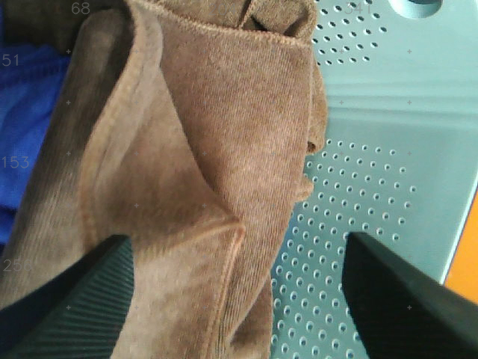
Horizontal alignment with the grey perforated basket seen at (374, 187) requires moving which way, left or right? right
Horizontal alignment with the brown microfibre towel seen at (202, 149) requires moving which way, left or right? left
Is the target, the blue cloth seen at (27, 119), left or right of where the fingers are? left
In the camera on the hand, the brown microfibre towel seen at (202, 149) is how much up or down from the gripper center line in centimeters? up 0.3
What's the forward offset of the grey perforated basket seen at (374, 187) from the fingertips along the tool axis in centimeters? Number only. 12.1
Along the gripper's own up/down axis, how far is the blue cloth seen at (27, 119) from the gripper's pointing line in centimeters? up 3.6
